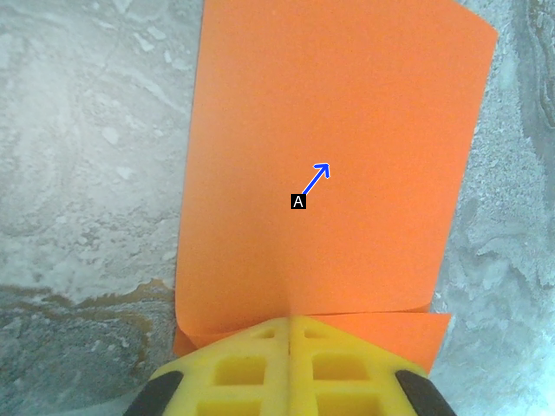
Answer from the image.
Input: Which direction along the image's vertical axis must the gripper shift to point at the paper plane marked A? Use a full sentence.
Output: To point straight at the paper plane marked A, the robot's hand shifts in its camera picture up.
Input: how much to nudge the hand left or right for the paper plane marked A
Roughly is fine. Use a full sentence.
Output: Taken left-right from the claw, the paper plane marked A is located 10 mm to the right.
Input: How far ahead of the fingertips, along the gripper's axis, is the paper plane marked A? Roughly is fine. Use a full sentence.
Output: In the gripper's forward direction, the gap from the tips to the paper plane marked A measures 15 mm.
